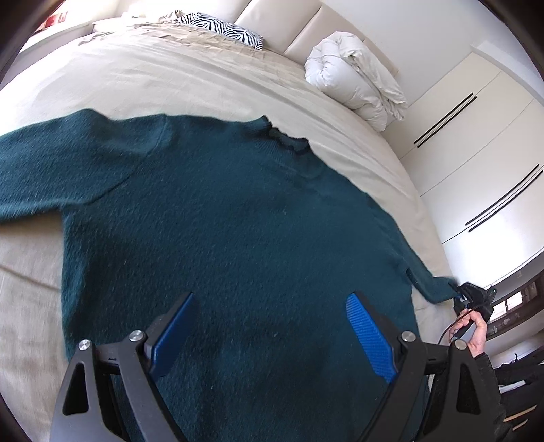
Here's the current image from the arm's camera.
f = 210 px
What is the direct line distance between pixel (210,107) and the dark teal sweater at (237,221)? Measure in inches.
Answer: 8
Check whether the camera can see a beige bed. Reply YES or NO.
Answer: YES
